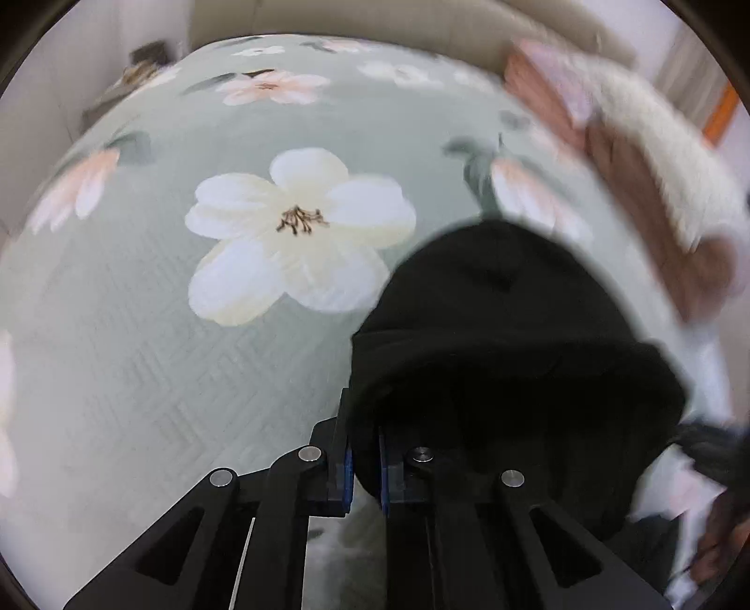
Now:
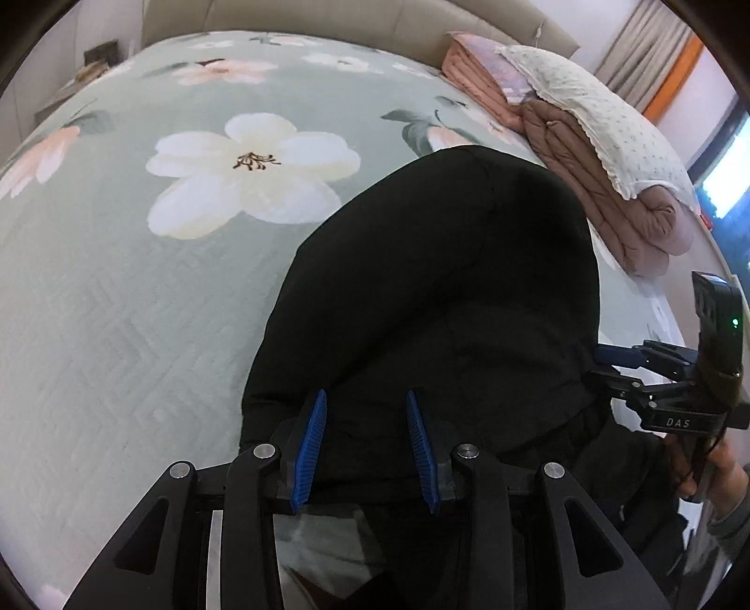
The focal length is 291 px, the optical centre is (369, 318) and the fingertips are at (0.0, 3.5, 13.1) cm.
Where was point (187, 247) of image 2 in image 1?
[229, 336]
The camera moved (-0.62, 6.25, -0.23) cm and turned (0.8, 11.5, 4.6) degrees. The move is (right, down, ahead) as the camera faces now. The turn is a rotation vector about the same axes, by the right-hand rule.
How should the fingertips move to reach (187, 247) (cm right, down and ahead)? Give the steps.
Match in image 1: (229, 336)
Lens distortion: too large to triangulate
Depth ≈ 14.4 cm
Right of the camera ≈ -10.7 cm
Down from the camera ≈ -4.2 cm
From the fingertips = (right, down, depth) - fingertips = (-10.7, -4.2, 14.4) - (0.0, 3.5, 13.1) = (-10.7, -7.7, 1.3) cm
Between the fingers? no
